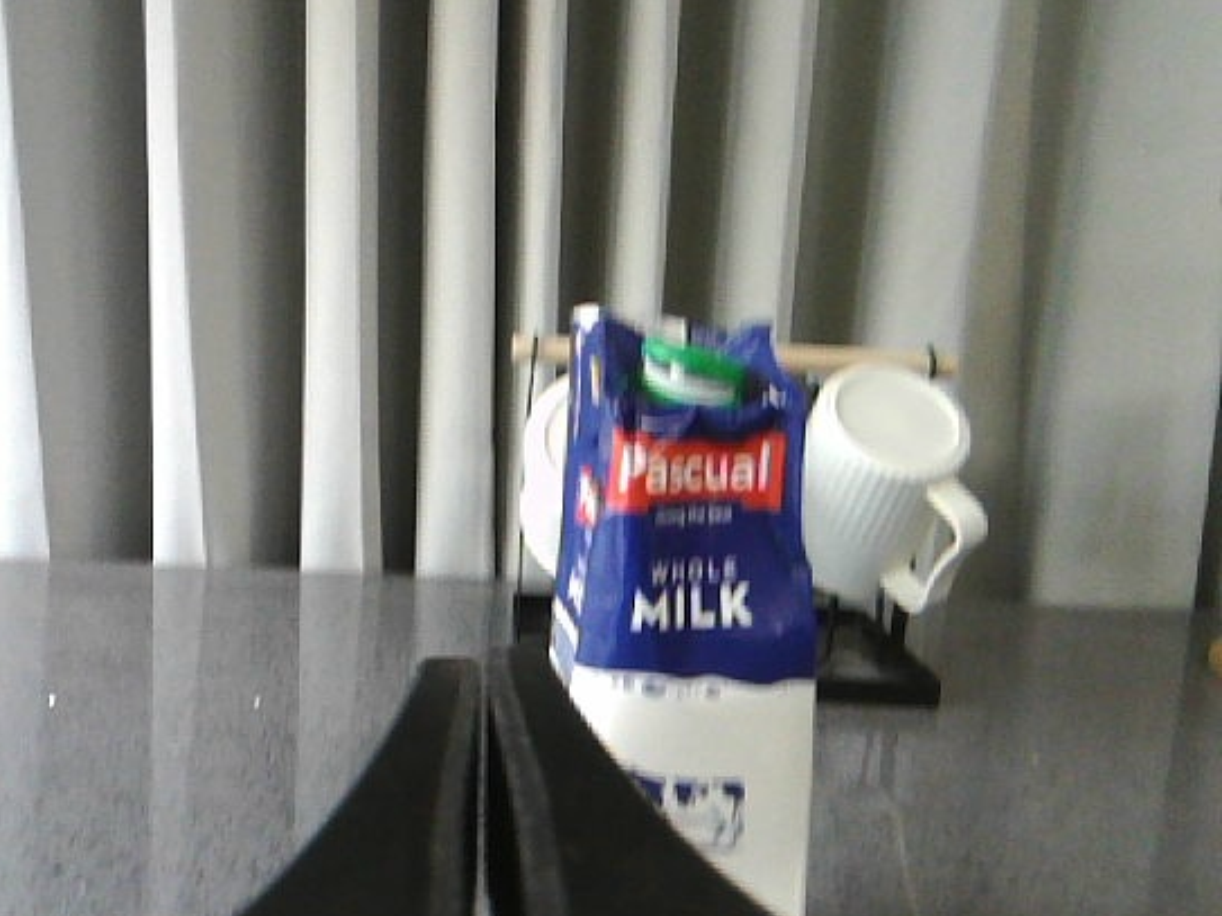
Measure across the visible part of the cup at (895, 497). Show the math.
Real span: about 12.1 cm
Opposite edges: (895, 367), (895, 599)
Span in pixels = 599 - 367 = 232 px
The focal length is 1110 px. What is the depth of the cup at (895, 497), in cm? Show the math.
Distance = focal length * real span / span in pixels = 1110 * 12.1 / 232 = 57.9 cm
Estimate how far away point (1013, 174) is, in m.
0.748
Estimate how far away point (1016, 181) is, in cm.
74.9
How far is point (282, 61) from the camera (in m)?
0.761
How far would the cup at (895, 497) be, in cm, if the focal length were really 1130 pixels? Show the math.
Distance = focal length * real span / span in pixels = 1130 * 12.1 / 232 = 58.9 cm
